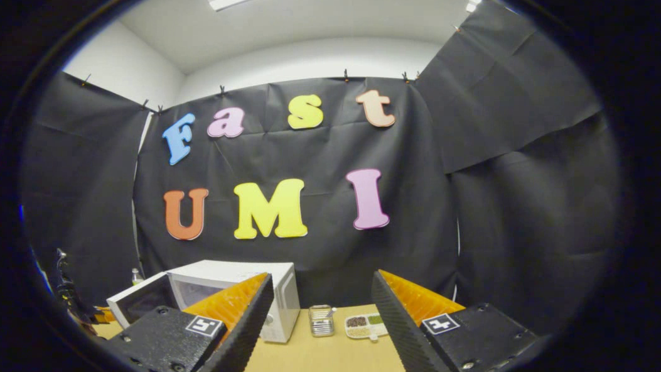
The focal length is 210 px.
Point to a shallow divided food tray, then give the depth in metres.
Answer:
[366,325], 0.521 metres

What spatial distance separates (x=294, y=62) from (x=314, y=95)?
0.709 meters

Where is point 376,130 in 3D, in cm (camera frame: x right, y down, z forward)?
(24.0, -32.6, 99.2)

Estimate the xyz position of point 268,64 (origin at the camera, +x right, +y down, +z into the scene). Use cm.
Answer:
(-50.4, -121.2, 139.8)

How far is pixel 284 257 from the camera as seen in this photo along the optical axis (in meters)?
0.863

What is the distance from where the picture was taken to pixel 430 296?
0.311ft

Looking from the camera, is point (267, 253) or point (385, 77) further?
point (385, 77)

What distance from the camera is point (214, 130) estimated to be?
38.65 inches

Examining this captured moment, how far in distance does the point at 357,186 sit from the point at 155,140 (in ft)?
4.276

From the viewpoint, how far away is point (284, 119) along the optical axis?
39.49 inches

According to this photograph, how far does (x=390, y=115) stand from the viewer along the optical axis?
3.300 feet

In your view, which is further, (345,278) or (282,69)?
(282,69)

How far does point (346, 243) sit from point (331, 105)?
0.807 meters

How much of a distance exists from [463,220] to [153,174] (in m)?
1.726

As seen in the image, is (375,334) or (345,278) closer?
(375,334)

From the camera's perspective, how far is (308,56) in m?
1.365

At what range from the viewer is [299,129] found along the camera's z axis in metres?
0.993

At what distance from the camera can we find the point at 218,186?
0.932 meters

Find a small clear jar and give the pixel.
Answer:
(321, 320)
